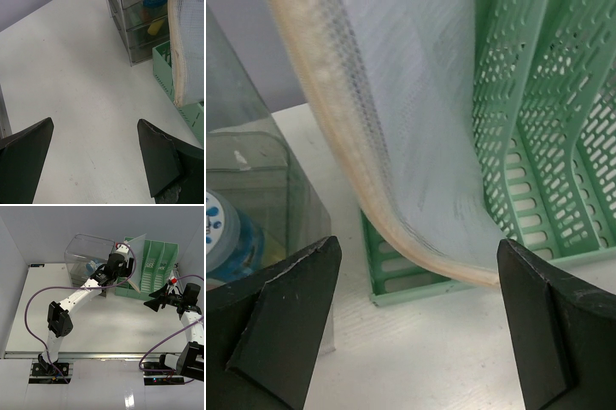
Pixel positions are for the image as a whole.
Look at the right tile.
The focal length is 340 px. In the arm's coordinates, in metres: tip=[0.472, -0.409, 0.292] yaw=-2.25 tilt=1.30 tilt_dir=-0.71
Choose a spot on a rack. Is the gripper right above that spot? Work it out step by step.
Rack: at (572, 128)
Where the gripper would land: (398, 313)
Offset right in the picture ≈ 0.176 m
Offset up in the picture ≈ 0.182 m
Picture right, in the arm's axes = (cos(yaw), sin(yaw)) = (cos(-2.25), sin(-2.25)) = (-0.628, -0.778)
Picture up, in the arm's axes = (-sin(yaw), cos(yaw)) = (0.778, -0.628)
Move = offset right × picture right + offset up × picture up = 0.176 × (-0.628, -0.778) + 0.182 × (0.778, -0.628) = (0.031, -0.251) m
Goal = tip + move = (0.472, -0.409) + (0.031, -0.251) = (0.503, -0.660) m
Length of the move = √(0.031² + (-0.251)²) = 0.253 m
Lined up (within 0.02 m)? 0.253 ≥ 0.02, so no
